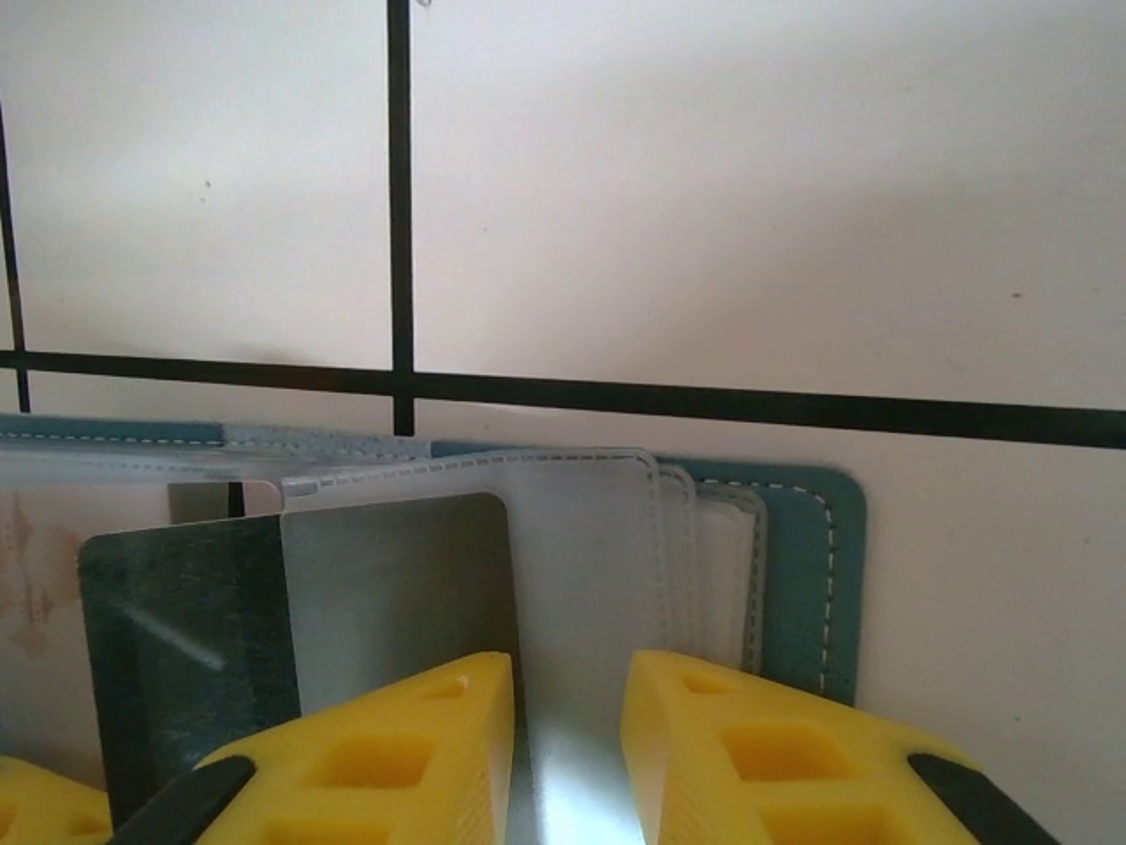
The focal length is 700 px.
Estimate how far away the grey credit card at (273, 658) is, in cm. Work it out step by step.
True span ≈ 6.1 cm
Edges: (94, 682), (515, 628)
Apparent span = √((515 - 94)² + (682 - 628)²) = 424 px
Depth = focal length × true span / apparent span = 700 × 6.1 / 424 = 10.1 cm
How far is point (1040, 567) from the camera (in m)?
0.074
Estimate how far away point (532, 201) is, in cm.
9.3
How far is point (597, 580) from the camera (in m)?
0.091
